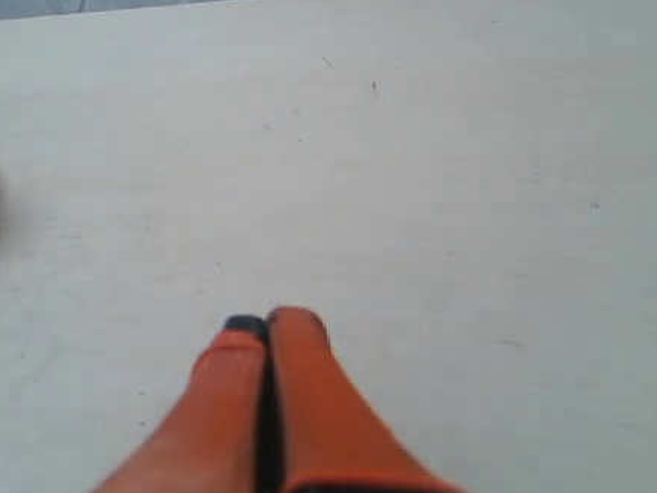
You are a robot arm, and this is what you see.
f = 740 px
Comparing the point at 608,21 and the point at 139,380, the smaller distance from the camera belongs to the point at 139,380.
The camera's distance to the point at 284,140 comes out to 19.0 inches.
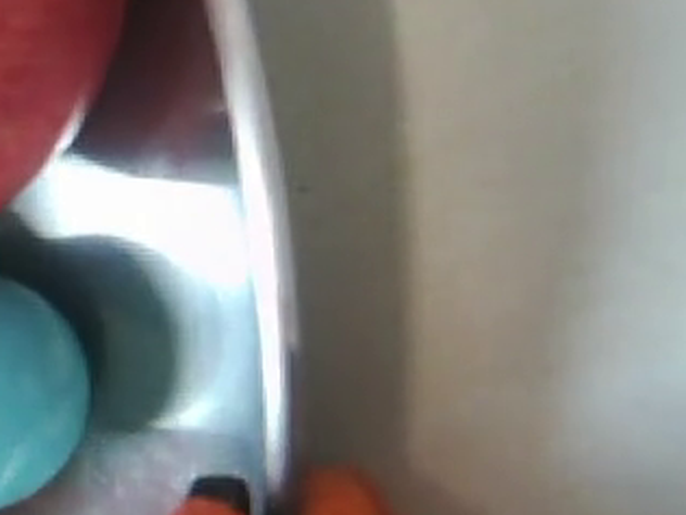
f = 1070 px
Comparing the point at 593,479 and the point at 307,168, the smaller distance from the camera belongs to the point at 593,479.
The camera's distance to the point at 676,448 comes out to 3.7 inches.
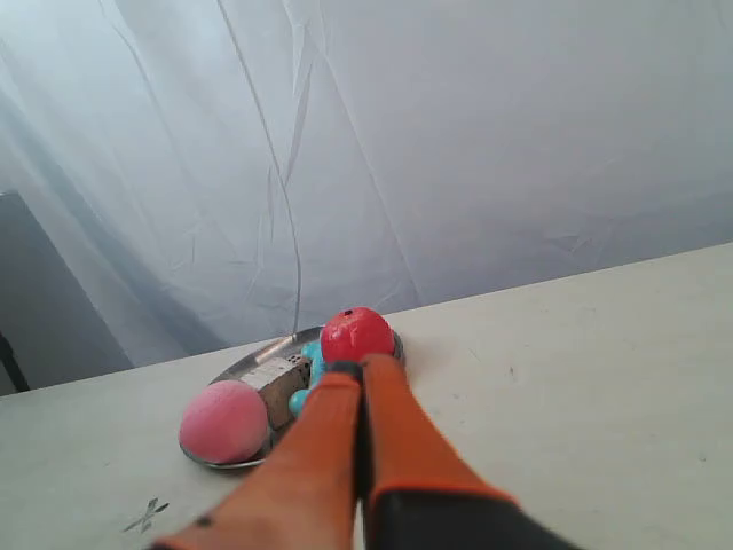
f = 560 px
Comparing the point at 605,374 and the point at 250,21, the smaller distance from the camera belongs to the point at 605,374.
The camera's distance to the point at 296,91 comes out to 31.9 inches.
